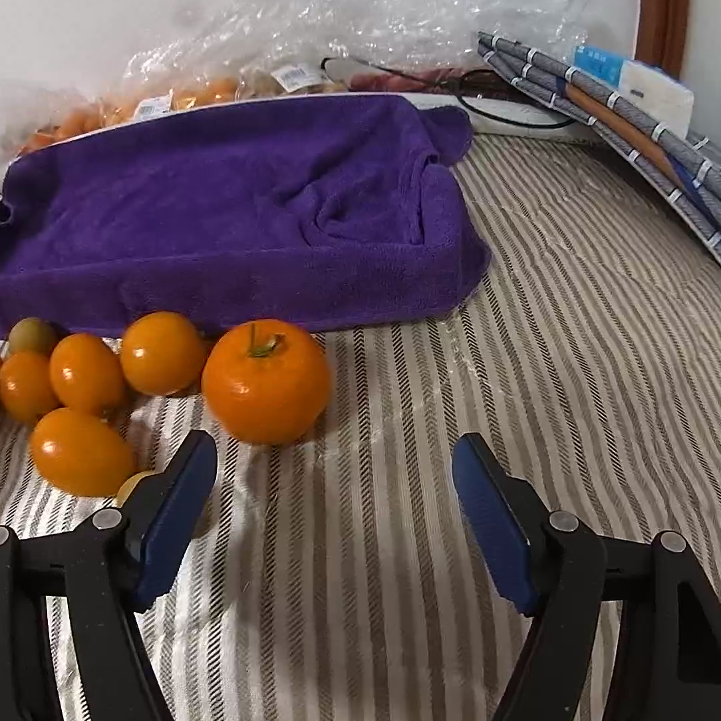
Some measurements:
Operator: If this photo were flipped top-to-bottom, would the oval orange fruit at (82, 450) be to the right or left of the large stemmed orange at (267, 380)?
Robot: left
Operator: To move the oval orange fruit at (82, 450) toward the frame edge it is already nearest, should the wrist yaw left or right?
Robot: right
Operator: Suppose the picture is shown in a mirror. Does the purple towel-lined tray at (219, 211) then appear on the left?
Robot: no
